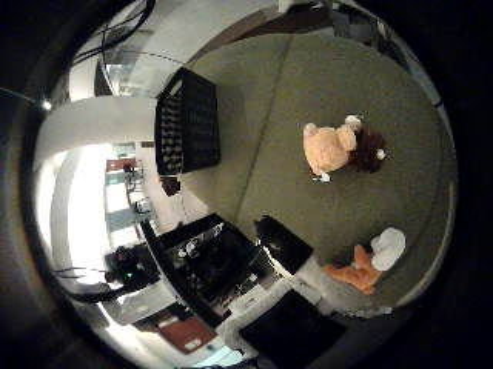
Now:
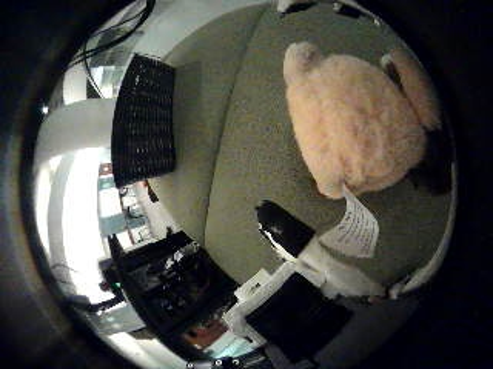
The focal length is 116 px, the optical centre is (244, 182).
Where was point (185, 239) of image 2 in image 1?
[215, 222]
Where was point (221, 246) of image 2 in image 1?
[252, 217]
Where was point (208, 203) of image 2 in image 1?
[246, 187]
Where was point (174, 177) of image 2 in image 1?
[213, 172]
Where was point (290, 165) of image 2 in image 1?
[299, 163]
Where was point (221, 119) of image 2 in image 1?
[259, 134]
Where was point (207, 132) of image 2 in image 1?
[249, 141]
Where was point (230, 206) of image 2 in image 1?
[263, 187]
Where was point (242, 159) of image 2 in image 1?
[273, 159]
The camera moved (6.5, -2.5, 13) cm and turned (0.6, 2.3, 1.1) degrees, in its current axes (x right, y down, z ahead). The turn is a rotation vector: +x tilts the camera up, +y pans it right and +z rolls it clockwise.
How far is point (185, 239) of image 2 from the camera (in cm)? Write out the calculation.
Match in image 1: (215, 222)
Lens distortion: too large to triangulate
Depth: about 40.0 cm
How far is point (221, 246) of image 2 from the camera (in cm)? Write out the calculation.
Match in image 1: (252, 217)
Lens distortion: too large to triangulate
Depth: about 23.7 cm
